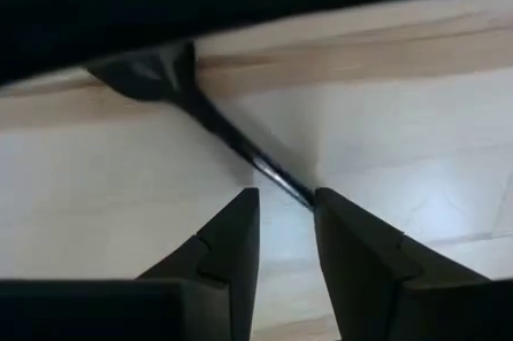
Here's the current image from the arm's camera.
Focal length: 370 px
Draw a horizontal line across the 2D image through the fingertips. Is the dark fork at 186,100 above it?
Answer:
yes
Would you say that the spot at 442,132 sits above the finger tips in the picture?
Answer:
yes
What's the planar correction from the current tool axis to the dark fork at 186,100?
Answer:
left 3.0 centimeters and up 3.0 centimeters
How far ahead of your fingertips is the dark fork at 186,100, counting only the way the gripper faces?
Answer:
0.7 centimeters
